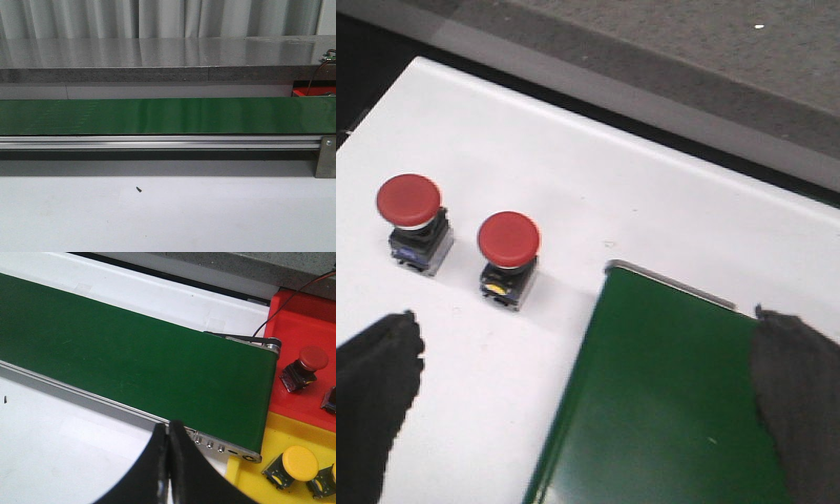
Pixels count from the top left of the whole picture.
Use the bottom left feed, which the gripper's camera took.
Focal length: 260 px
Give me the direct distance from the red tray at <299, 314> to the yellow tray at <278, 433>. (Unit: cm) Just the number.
24.6
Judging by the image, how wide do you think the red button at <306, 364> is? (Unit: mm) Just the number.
38
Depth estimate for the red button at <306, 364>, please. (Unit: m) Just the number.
0.353
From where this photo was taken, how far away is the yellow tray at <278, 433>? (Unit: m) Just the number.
0.377
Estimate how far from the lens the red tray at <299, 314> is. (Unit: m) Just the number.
0.493
